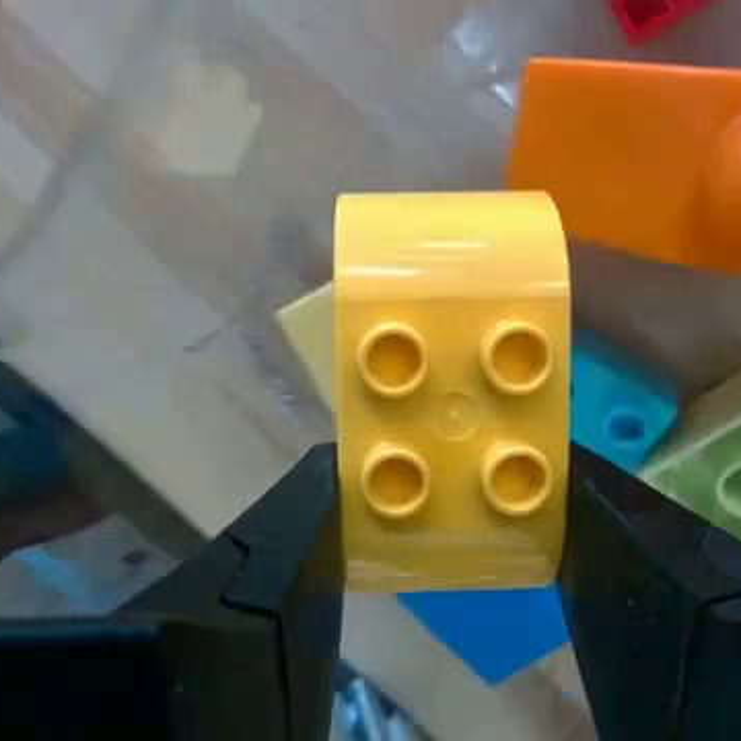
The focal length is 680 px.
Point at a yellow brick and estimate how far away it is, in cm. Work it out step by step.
Location: (449, 258)
Opposite edges: (451, 194), (451, 587)
Span in pixels = 587 - 194 = 393 px
Actual span ≈ 5.7 cm
Distance = focal length × actual span / span in pixels = 680 × 5.7 / 393 = 9.9 cm
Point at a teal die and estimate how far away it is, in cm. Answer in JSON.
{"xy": [624, 398], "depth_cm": 14.0}
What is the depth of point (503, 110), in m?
0.15
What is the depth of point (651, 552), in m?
0.07
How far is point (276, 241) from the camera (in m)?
0.18
